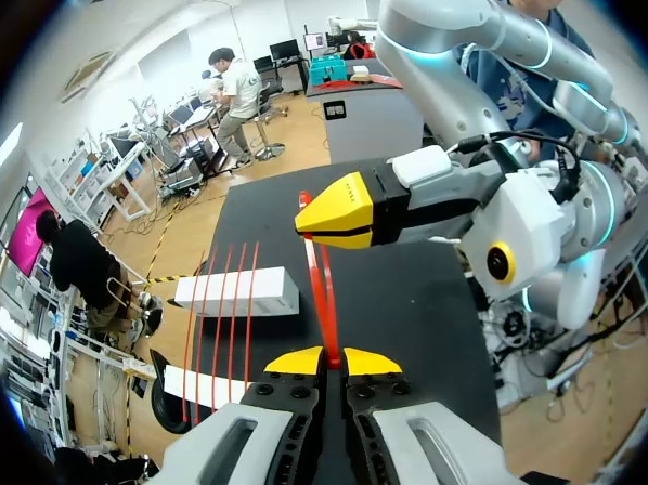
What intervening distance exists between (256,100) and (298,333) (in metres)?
2.161

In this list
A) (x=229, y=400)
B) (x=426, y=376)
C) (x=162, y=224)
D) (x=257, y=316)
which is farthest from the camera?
(x=162, y=224)

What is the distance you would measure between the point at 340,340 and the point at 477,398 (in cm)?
32.4

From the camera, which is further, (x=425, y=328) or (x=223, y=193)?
(x=223, y=193)

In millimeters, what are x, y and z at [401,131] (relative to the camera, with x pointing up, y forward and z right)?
(910, 1634, 615)

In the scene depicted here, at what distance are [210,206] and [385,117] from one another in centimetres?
184.5

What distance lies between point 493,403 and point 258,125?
2732 mm

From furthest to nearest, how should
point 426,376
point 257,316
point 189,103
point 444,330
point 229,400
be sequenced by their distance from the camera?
1. point 189,103
2. point 257,316
3. point 444,330
4. point 426,376
5. point 229,400

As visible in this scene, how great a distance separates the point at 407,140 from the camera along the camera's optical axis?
169.4 cm

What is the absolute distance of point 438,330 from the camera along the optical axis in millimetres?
411

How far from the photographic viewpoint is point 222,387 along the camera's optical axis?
315 millimetres

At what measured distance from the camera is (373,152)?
71.16 inches

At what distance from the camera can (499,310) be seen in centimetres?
91.4

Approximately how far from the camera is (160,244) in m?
1.988

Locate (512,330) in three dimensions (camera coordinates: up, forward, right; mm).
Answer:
(-448, 816, 959)

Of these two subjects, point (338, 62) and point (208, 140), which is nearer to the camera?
point (338, 62)

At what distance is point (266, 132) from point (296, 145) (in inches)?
30.06

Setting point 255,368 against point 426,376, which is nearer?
point 426,376

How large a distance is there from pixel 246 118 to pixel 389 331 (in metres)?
2.261

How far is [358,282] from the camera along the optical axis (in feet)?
1.689

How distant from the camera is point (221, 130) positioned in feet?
6.639

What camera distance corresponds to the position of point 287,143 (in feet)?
8.548

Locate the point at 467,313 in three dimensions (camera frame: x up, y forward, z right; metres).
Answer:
(-0.154, 0.414, 0.313)
